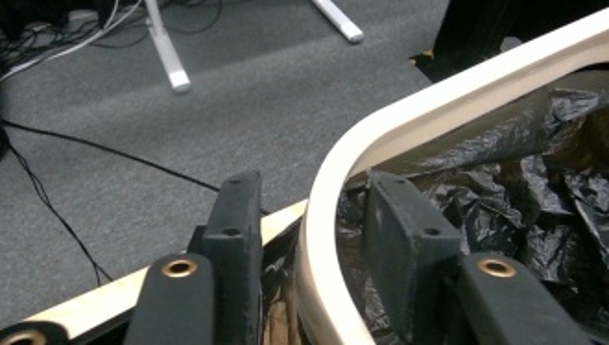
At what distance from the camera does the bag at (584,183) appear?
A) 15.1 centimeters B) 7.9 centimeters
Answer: A)
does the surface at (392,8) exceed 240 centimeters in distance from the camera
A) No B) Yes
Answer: A)
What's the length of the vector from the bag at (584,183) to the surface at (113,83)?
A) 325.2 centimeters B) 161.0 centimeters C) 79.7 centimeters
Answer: B)
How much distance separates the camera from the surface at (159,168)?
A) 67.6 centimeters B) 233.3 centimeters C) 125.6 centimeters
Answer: C)
